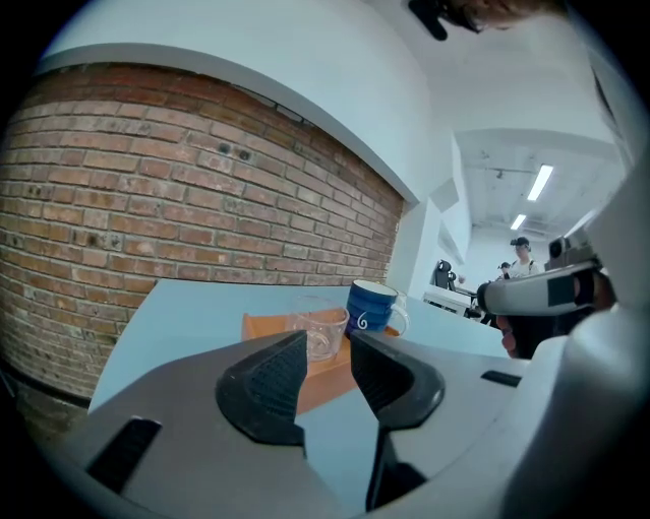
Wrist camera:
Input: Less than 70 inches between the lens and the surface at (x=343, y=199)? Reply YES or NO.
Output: YES
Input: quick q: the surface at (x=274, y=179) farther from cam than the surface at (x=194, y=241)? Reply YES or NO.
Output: YES
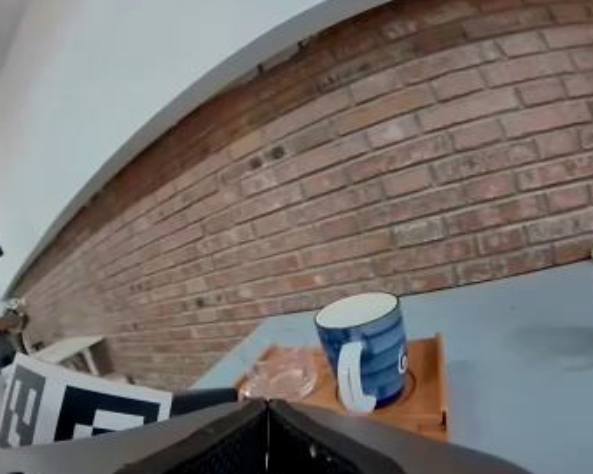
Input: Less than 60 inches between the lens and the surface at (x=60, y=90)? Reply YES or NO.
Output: YES
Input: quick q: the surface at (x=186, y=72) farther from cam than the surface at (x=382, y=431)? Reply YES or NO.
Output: YES
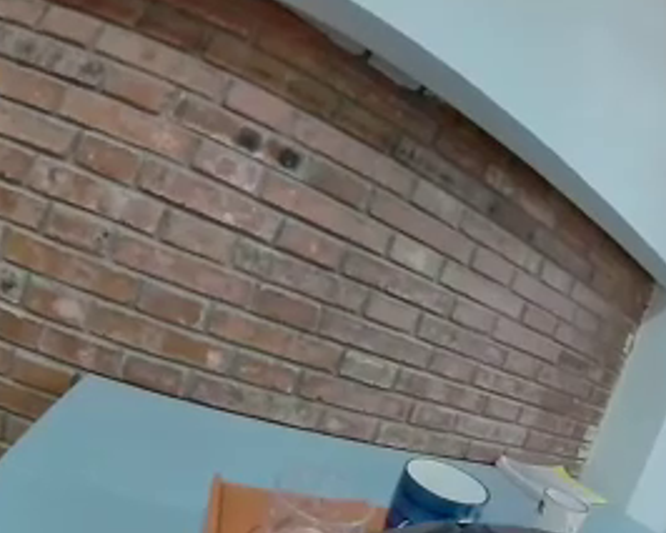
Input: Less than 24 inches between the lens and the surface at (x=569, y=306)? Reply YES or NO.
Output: NO
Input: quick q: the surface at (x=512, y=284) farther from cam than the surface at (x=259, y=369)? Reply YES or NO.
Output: YES
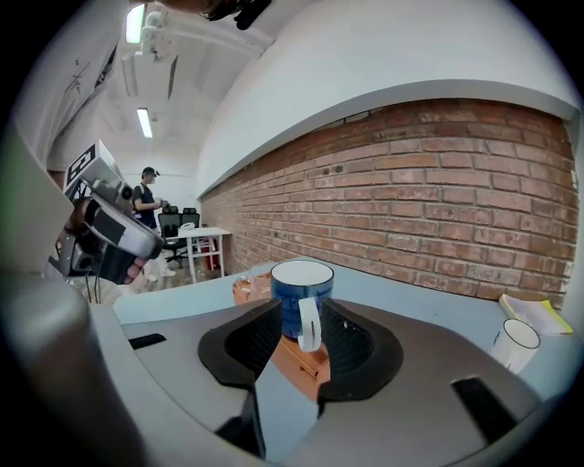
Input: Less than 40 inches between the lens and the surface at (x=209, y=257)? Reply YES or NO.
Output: NO
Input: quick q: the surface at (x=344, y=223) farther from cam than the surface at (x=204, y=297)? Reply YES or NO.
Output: YES
